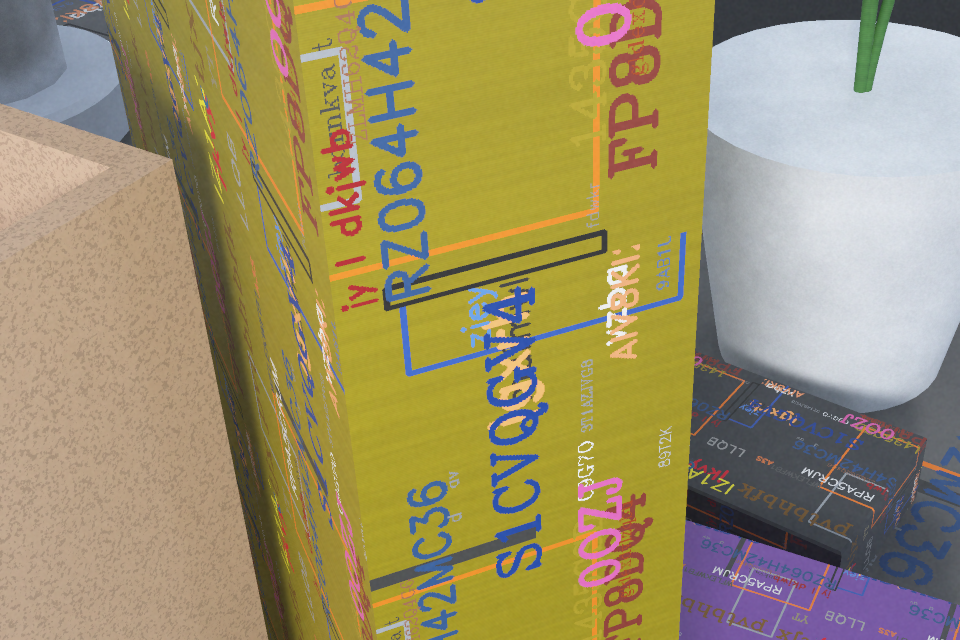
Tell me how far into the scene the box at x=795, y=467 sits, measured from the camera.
The box at x=795, y=467 sits about 44.2 cm away.
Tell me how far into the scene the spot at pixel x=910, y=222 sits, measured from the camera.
The spot at pixel x=910, y=222 sits about 44.0 cm away.
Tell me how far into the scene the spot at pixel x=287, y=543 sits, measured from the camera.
The spot at pixel x=287, y=543 sits about 28.5 cm away.
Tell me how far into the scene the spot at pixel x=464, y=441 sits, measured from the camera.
The spot at pixel x=464, y=441 sits about 19.1 cm away.
